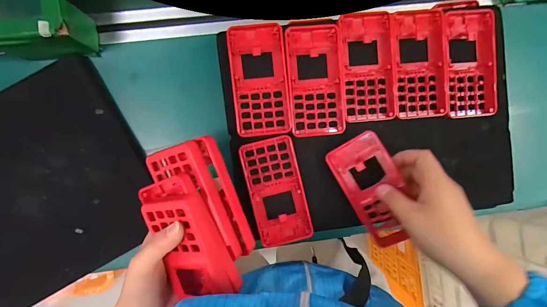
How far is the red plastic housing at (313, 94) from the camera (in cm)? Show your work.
Edges: (310, 25), (319, 136)
Physical size ≈ 12.8 cm
Apparent size = √((319 - 310)² + (136 - 25)²) = 111 px
Focal length ≈ 310 px
Distance from the camera = focal length × physical size / apparent size = 310 × 12.8 / 111 = 35.7 cm
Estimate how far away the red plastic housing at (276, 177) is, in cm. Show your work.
Edges: (263, 139), (289, 243)
Physical size ≈ 12.5 cm
Apparent size = √((289 - 263)² + (243 - 139)²) = 107 px
Distance from the camera = focal length × physical size / apparent size = 310 × 12.5 / 107 = 36.2 cm
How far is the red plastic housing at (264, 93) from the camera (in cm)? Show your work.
Edges: (252, 24), (265, 135)
Physical size ≈ 12.8 cm
Apparent size = √((265 - 252)² + (135 - 24)²) = 112 px
Distance from the camera = focal length × physical size / apparent size = 310 × 12.8 / 112 = 35.4 cm
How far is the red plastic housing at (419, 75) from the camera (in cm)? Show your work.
Edges: (415, 11), (421, 118)
Physical size ≈ 12.7 cm
Apparent size = √((421 - 415)² + (118 - 11)²) = 107 px
Distance from the camera = focal length × physical size / apparent size = 310 × 12.7 / 107 = 36.8 cm
